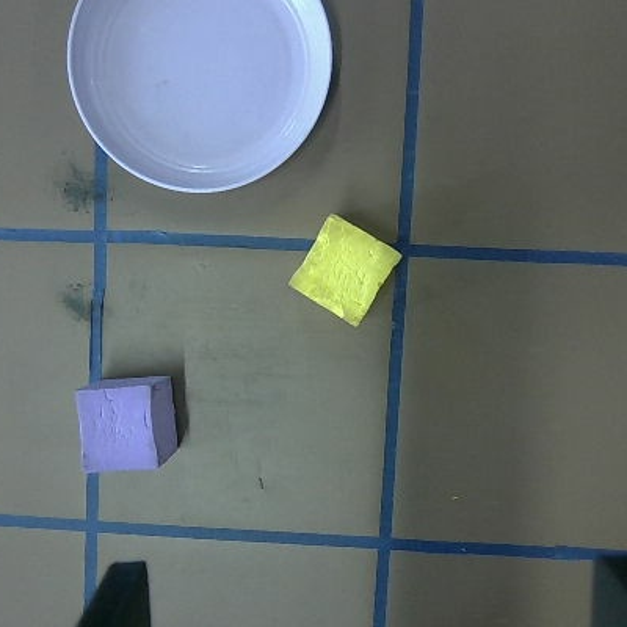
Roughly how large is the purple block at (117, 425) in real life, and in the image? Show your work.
Physical size ≈ 7.1 cm
Edges: (80, 428), (174, 421)
Size in pixels = √((174 − 80)² + (428 − 421)²) = 94 px
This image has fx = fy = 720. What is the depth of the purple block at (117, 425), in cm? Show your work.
Depth = focal length × physical size / size in pixels = 720 × 7.1 / 94 = 54.4 cm
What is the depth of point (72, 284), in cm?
58.2
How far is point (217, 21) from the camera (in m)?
0.56
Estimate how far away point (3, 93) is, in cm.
57.2
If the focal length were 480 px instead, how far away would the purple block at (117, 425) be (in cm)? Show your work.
Depth = focal length × physical size / size in pixels = 480 × 7.1 / 94 = 36.3 cm
